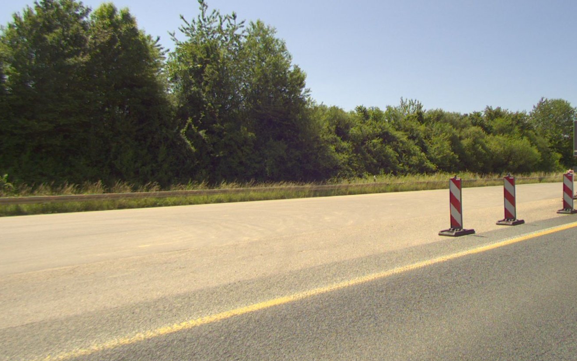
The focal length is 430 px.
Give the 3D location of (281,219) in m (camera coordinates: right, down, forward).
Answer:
(-0.19, 1.18, 13.87)

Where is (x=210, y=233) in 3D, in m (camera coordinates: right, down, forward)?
(-1.92, 1.24, 10.96)

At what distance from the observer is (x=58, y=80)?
87.0 ft

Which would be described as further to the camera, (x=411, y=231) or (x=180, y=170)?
(x=180, y=170)

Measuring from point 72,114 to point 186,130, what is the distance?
7527 mm

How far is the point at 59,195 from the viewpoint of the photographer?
826 inches

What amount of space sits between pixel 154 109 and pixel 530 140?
166 ft

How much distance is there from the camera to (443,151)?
1837 inches

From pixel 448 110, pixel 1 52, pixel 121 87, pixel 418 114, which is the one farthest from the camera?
pixel 448 110

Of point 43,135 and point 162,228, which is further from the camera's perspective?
point 43,135

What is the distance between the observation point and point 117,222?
14.9 m

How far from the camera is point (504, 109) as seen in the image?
224 feet

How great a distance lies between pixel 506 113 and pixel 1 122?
205ft

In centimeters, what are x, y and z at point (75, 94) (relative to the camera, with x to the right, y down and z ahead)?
(-1279, -501, 2678)

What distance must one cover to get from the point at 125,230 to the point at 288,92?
2651 cm

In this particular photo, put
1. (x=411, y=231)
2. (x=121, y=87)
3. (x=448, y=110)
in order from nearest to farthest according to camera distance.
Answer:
(x=411, y=231) → (x=121, y=87) → (x=448, y=110)

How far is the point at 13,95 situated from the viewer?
24.8m

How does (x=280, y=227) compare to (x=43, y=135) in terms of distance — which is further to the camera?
(x=43, y=135)

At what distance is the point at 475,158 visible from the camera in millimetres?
48960

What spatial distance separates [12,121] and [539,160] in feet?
208

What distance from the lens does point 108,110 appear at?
1131 inches

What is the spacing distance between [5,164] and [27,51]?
24.4ft

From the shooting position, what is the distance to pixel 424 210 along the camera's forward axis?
48.3 feet
